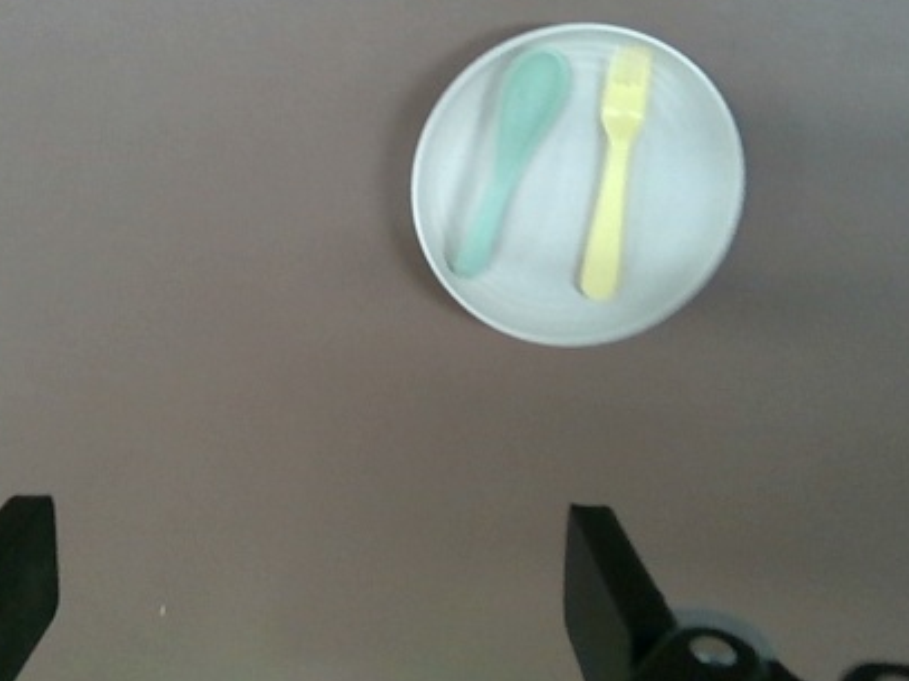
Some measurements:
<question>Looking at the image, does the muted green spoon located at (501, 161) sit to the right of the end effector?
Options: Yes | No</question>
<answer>Yes</answer>
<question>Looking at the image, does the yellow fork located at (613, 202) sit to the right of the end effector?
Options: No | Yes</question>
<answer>Yes</answer>
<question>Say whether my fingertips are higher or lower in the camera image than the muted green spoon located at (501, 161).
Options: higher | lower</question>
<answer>lower</answer>
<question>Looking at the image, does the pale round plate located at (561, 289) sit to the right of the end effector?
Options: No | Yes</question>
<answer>Yes</answer>
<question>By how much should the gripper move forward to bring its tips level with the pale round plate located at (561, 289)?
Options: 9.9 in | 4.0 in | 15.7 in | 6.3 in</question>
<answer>15.7 in</answer>
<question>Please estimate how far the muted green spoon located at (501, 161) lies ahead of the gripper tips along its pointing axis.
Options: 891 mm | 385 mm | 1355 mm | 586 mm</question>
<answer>385 mm</answer>
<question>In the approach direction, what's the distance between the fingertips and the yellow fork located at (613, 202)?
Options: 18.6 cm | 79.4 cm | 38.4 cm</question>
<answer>38.4 cm</answer>
